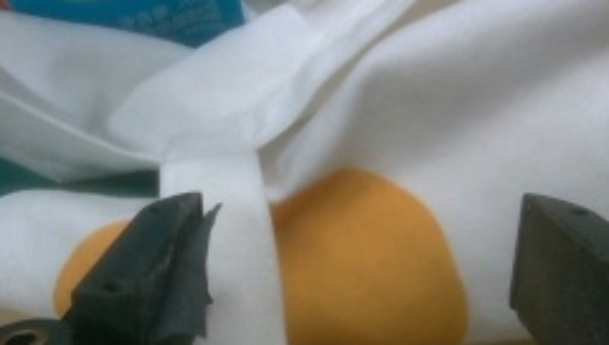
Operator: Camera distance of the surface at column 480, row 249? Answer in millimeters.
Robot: 120 millimeters
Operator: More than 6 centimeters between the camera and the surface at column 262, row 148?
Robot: Yes
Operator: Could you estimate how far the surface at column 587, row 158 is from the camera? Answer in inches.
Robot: 4.6 inches
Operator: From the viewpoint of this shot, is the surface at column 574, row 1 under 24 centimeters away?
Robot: Yes
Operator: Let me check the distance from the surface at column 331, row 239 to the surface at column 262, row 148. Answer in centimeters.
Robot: 2.9 centimeters
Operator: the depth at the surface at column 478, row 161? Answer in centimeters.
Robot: 13.0 centimeters
